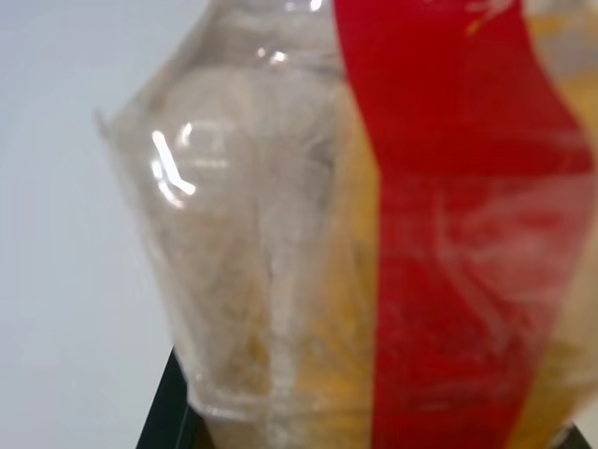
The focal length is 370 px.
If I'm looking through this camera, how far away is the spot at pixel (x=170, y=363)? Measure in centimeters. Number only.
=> 6.7
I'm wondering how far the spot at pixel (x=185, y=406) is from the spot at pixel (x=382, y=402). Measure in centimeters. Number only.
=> 3.6
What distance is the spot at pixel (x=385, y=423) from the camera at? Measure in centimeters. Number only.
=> 6.7
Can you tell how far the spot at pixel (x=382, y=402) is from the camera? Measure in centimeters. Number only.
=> 7.0
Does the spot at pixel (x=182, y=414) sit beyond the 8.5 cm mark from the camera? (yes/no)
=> no
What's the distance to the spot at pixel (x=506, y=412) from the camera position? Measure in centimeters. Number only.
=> 6.7
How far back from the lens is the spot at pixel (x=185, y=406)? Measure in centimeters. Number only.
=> 6.3
